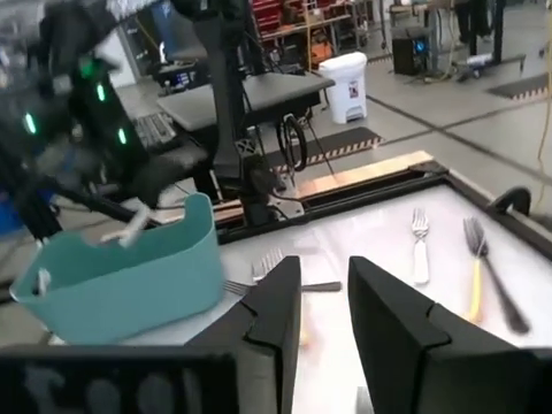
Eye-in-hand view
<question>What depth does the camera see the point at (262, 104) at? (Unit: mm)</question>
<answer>Roughly 1133 mm.</answer>
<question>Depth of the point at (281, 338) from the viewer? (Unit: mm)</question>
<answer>Roughly 62 mm.</answer>
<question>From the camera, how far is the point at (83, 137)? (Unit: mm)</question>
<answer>Roughly 456 mm.</answer>
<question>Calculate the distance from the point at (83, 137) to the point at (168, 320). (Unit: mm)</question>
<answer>Roughly 274 mm.</answer>
